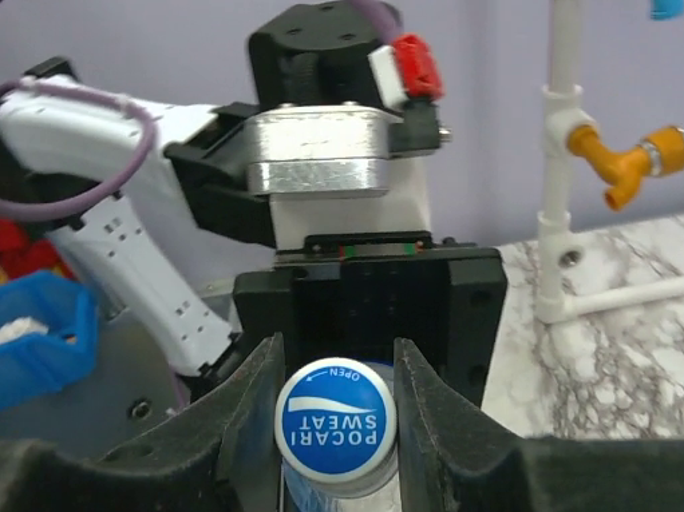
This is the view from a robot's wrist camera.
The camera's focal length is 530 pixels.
**What's the 3D distance the surface at column 590, row 304 to the surface at column 657, row 90? Tell me briefly.**
313 mm

**Depth-wise, the surface at column 238, row 155 or the surface at column 28, row 376: which comes first? Tell me briefly.**
the surface at column 238, row 155

**Need the camera-distance difference: the surface at column 657, row 90 minus the surface at column 265, row 332. Answer in a sentence.**
It's 512 mm farther away.

